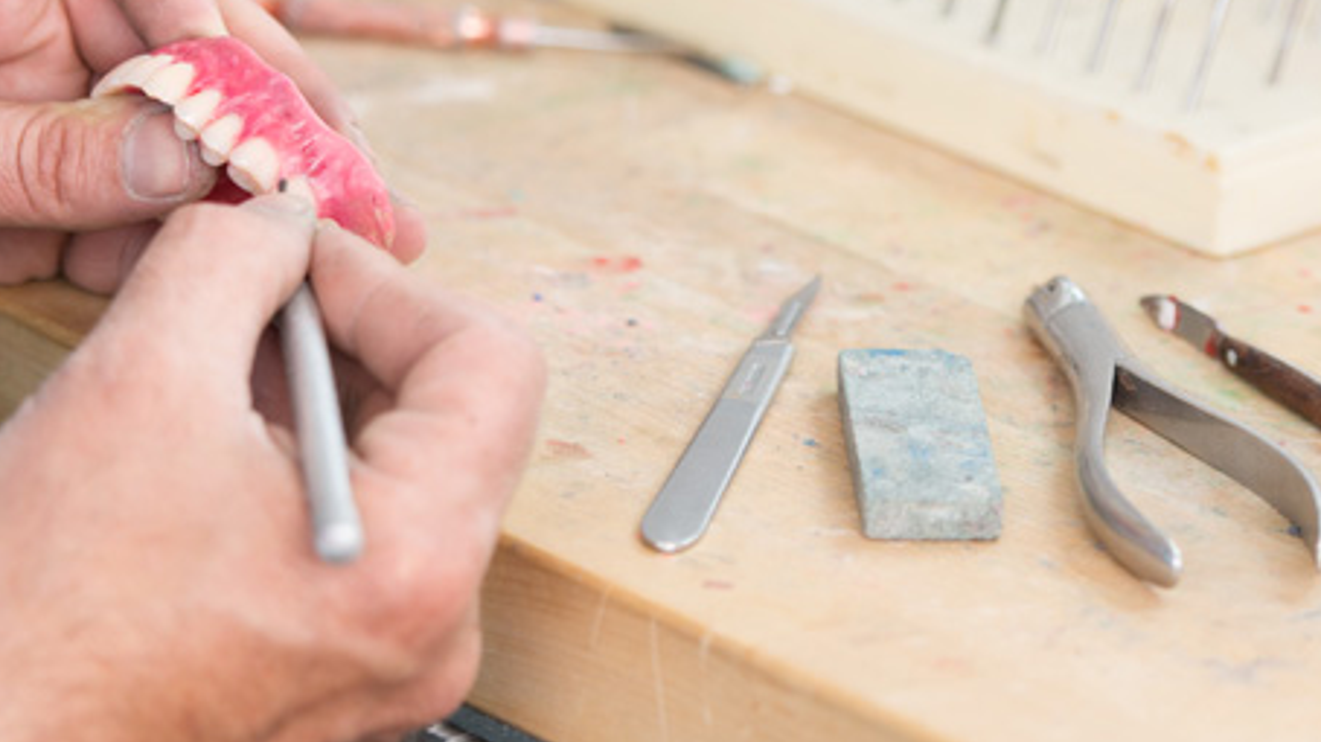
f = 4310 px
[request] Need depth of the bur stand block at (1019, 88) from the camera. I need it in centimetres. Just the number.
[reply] 72.8
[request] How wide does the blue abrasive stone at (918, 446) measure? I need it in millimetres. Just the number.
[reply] 21
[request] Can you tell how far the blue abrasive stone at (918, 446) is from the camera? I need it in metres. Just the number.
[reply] 0.646
